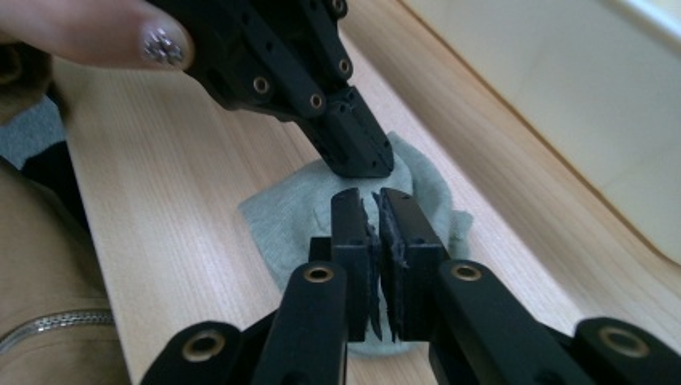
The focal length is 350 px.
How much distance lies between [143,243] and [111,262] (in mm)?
17

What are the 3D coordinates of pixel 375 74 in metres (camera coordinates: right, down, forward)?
(0.020, -0.068, 0.200)

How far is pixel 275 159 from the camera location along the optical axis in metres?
0.18

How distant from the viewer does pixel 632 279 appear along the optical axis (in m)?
0.15

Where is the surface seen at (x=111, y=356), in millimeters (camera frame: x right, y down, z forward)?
(-105, 76, 160)

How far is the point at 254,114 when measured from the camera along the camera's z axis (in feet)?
0.64

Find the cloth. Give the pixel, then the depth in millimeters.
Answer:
(281, 212), 140 millimeters

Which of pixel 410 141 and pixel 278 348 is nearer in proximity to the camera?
pixel 278 348

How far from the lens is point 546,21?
13.3 centimetres

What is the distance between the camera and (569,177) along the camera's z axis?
167 millimetres

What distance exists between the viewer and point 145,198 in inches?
7.04

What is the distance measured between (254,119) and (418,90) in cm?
9.2

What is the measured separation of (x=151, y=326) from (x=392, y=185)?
12.2 centimetres

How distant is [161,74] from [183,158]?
6.5 centimetres

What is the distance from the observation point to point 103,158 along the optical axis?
19.1 centimetres

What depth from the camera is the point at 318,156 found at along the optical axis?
0.594ft

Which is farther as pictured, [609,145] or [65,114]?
[65,114]

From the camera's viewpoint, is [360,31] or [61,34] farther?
[360,31]
